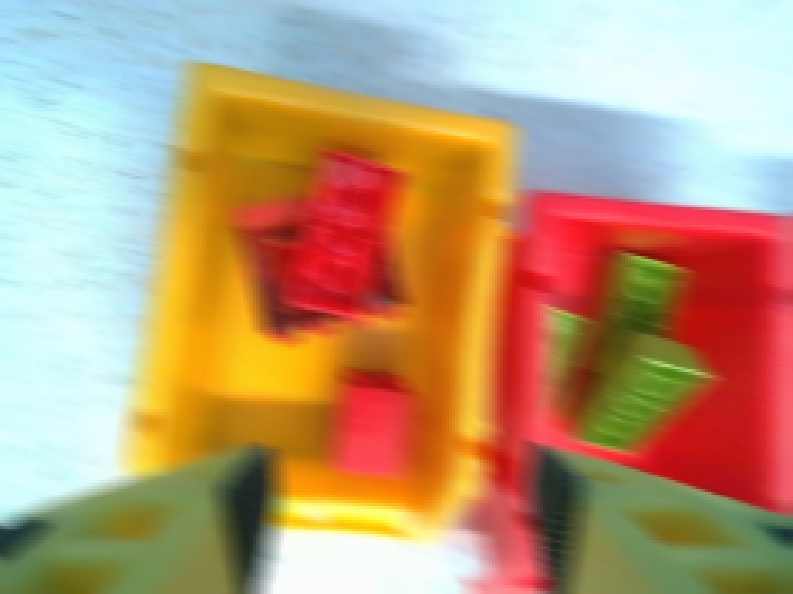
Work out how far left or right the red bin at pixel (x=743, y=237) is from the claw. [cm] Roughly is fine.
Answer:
14 to the right
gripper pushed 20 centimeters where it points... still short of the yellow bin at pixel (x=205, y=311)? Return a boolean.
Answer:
False
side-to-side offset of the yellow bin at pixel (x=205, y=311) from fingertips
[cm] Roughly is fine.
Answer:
8 to the left
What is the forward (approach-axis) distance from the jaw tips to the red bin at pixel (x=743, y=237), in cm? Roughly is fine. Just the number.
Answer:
13
